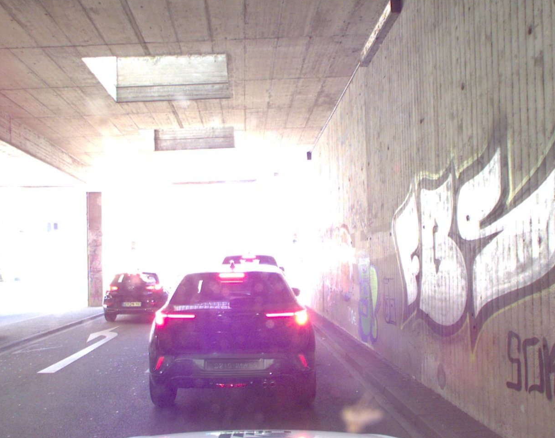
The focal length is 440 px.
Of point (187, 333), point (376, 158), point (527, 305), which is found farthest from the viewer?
point (376, 158)

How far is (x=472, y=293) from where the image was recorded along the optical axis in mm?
4123

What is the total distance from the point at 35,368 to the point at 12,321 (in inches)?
266

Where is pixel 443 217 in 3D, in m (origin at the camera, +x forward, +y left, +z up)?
(4.71, -1.69, -0.02)

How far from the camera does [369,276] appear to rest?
292 inches

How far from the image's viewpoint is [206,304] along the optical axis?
439 cm

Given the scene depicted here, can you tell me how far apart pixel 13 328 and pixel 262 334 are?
317 inches

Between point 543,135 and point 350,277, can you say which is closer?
point 543,135

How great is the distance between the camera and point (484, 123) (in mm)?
3997

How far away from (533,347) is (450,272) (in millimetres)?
1335

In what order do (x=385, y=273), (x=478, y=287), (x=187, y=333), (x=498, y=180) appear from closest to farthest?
(x=498, y=180), (x=478, y=287), (x=187, y=333), (x=385, y=273)

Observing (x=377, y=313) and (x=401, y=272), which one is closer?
(x=401, y=272)

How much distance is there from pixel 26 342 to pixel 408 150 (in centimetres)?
783

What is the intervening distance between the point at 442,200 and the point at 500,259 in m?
1.17

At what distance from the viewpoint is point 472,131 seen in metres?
4.20

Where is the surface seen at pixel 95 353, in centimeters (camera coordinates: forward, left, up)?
(734, 319, -232)

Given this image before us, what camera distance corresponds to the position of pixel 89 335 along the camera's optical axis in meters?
9.22

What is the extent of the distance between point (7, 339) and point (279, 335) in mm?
6618

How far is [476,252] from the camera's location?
4.07 metres

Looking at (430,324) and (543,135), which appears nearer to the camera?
(543,135)

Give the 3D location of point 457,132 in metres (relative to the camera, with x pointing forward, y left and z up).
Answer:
(4.49, -1.71, 0.79)

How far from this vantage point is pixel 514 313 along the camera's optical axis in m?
3.47

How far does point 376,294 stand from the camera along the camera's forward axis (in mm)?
7043
